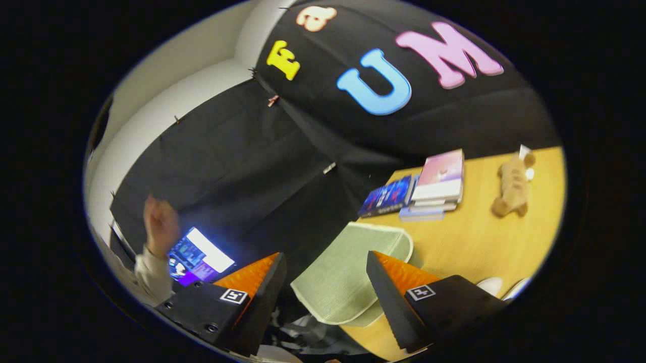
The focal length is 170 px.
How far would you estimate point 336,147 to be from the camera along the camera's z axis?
1.138 meters

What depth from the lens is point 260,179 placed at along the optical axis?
1.018 metres

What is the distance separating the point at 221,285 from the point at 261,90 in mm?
1642

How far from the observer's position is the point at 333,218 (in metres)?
1.088

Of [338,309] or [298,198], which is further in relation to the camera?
[298,198]

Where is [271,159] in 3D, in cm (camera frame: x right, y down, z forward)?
(-38.0, -22.2, 107.1)

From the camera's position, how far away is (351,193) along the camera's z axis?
1178 millimetres

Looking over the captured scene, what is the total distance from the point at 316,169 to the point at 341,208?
35.7cm

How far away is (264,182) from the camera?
102.4 cm

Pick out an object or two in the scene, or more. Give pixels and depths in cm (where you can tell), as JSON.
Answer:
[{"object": "plush bear", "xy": [512, 186]}, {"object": "pale green mat", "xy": [348, 272]}, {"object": "lit screen", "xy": [200, 256], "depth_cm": 58.7}]

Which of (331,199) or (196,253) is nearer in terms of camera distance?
(196,253)

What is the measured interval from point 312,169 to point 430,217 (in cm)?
85.5

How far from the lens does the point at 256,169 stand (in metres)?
1.019

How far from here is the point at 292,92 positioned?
1017 millimetres

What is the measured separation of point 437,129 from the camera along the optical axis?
56.4 centimetres

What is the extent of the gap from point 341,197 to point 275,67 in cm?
125.2

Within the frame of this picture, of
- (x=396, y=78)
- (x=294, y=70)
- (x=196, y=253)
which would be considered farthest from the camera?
(x=294, y=70)

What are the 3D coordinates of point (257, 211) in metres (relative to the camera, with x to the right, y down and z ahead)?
(-0.434, 0.169, 0.963)
